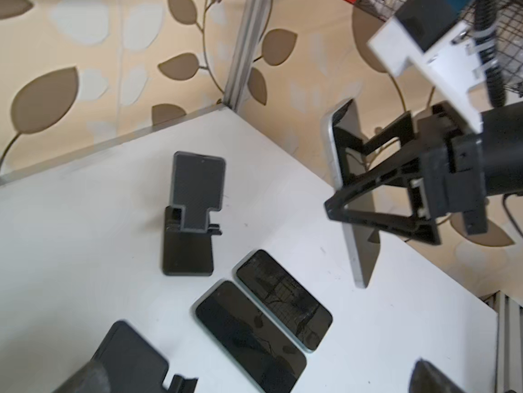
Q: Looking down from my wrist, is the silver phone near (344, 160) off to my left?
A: Nope
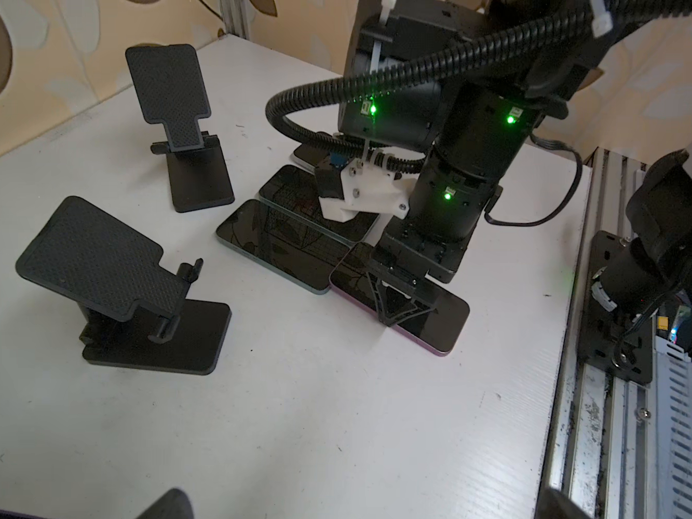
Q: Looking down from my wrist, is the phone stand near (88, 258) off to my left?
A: Yep
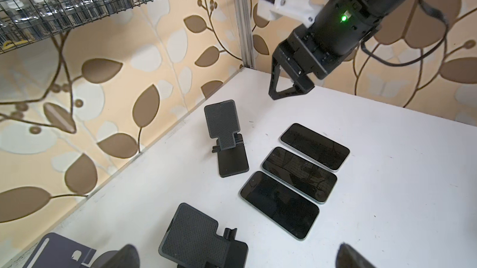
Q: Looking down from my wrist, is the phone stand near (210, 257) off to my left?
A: Yep
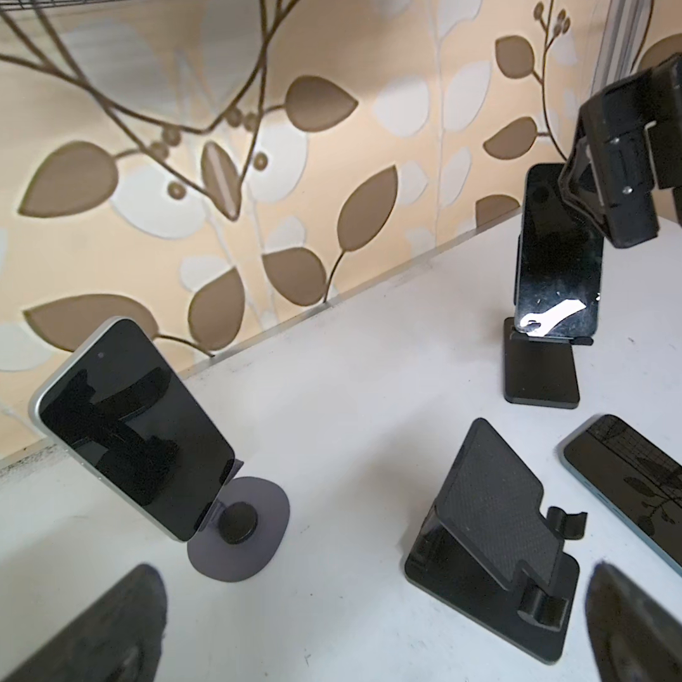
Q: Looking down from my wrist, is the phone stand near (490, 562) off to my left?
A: Nope
